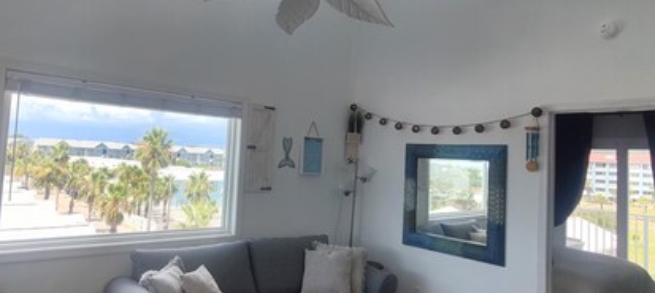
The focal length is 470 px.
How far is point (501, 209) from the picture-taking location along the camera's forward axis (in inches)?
150

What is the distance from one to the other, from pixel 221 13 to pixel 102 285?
2.35m

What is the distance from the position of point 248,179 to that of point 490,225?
6.75ft

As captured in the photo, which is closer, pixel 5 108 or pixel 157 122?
pixel 5 108

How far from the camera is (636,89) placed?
320 cm

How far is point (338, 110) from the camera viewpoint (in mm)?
4876

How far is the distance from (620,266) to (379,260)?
2034mm

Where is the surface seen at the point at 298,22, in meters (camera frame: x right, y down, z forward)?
(-0.15, -0.64, 2.40)

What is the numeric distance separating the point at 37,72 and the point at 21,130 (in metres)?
0.42

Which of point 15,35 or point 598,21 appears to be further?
point 598,21

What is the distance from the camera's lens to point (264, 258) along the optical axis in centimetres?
385

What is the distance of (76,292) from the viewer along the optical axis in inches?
124

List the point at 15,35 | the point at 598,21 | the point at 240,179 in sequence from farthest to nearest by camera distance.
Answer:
the point at 240,179 → the point at 598,21 → the point at 15,35

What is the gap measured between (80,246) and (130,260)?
1.24 feet

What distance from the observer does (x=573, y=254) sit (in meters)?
4.51

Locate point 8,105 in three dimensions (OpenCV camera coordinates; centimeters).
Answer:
(-207, -27, 289)

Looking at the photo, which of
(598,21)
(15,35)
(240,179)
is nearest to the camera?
(15,35)

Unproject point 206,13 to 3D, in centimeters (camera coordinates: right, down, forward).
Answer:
(-102, -112, 383)

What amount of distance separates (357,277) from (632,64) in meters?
2.50

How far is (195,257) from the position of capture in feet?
11.5

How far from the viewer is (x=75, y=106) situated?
3.24 meters

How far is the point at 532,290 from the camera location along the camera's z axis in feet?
11.8

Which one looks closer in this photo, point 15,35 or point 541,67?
point 15,35
